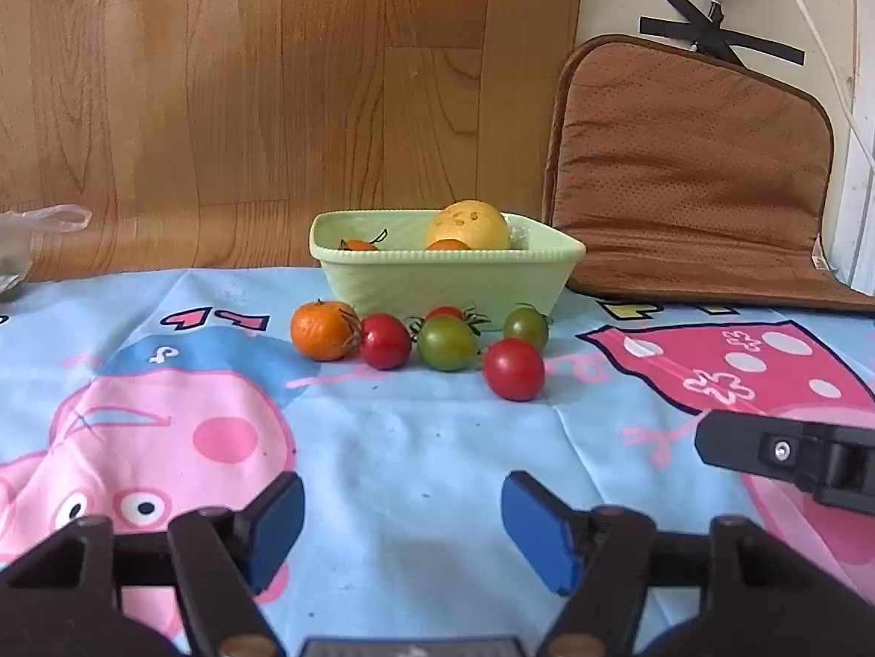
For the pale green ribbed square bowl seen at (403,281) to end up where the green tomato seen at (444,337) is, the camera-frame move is 21 mm to the right, 33 mm down and 29 mm back.
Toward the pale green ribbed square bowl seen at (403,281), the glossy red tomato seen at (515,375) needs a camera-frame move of 53 mm to the left, 51 mm up and 57 mm forward.
